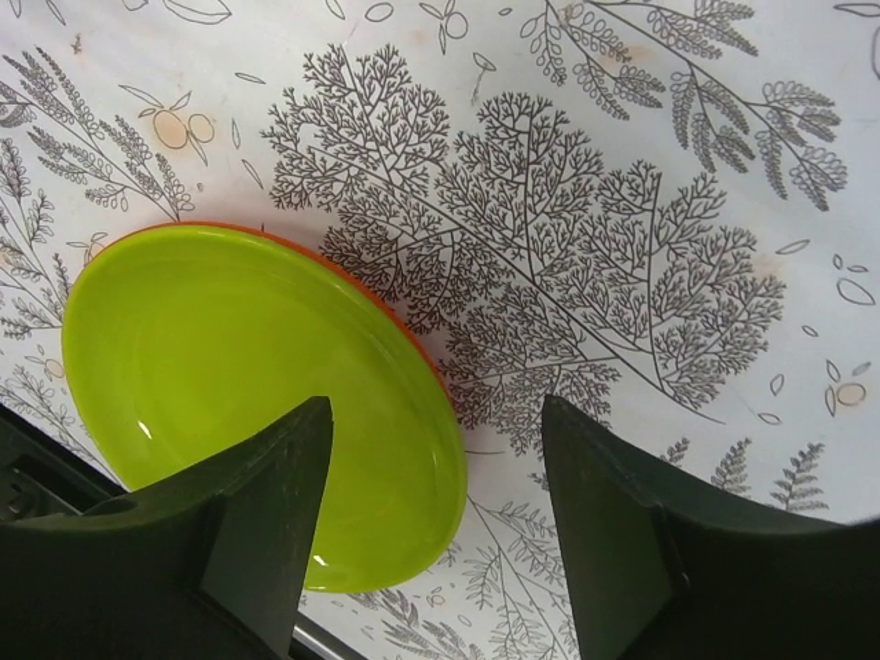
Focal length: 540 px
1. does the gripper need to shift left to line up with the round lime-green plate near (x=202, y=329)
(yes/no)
yes
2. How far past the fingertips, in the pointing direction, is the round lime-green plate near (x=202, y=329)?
3.9 cm
